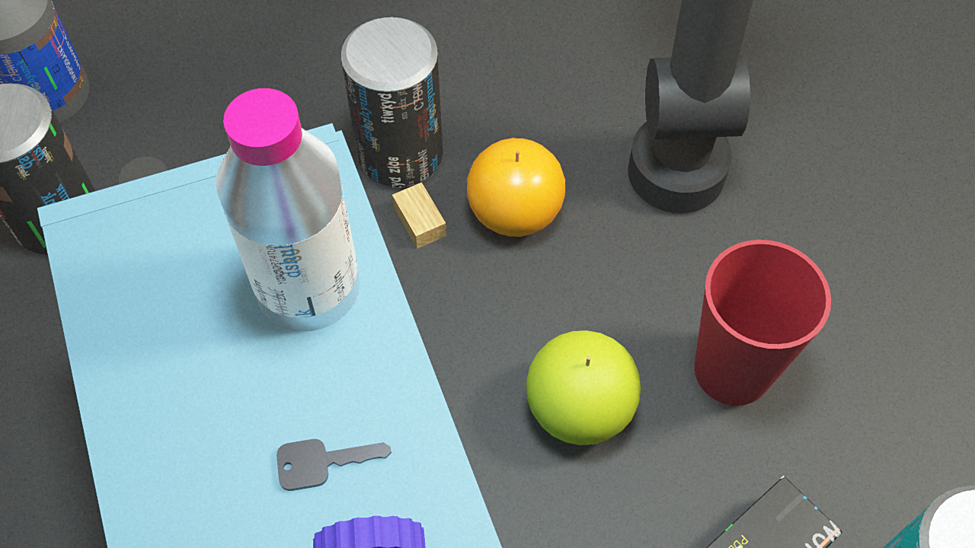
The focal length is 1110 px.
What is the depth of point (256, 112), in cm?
45.1
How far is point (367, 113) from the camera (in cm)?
76.6
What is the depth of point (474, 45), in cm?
91.5
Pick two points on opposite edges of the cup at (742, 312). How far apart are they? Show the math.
Physical size ≈ 7.1 cm
Edge pixels: (706, 280), (794, 358)
Size in pixels = sqrt((794 - 706)^2 + (358 - 280)^2) = 118 px
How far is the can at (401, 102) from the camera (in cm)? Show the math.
Physical size ≈ 6.3 cm
Edge pixels: (349, 105), (439, 100)
Size in pixels = sqrt((439 - 349)^2 + (105 - 100)^2) = 90 px
Depth = focal length * physical size / size in pixels = 1110 * 6.3 / 90 = 77.7 cm
